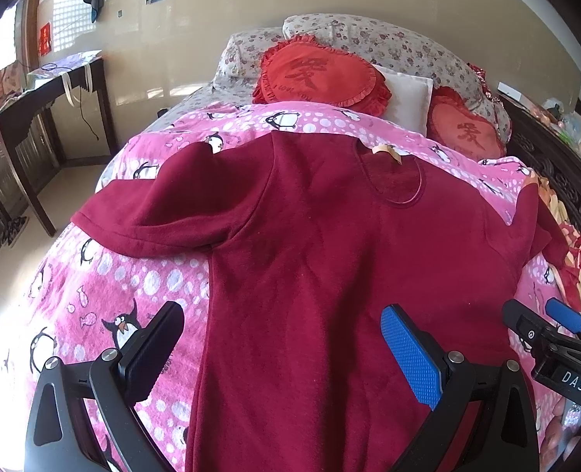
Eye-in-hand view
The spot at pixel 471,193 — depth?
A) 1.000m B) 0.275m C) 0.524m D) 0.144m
B)
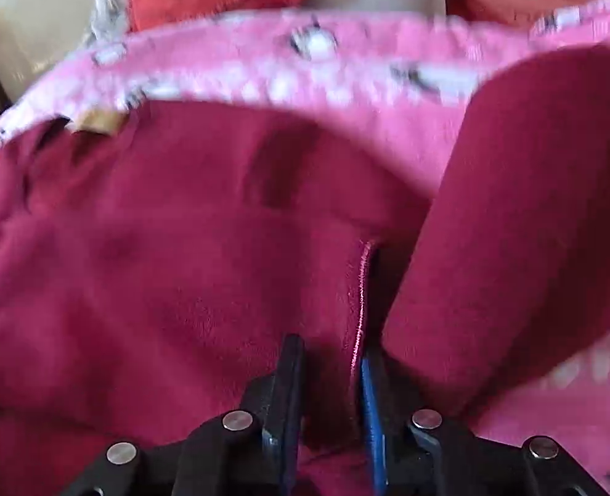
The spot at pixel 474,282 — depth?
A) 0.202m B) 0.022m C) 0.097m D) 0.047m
C)
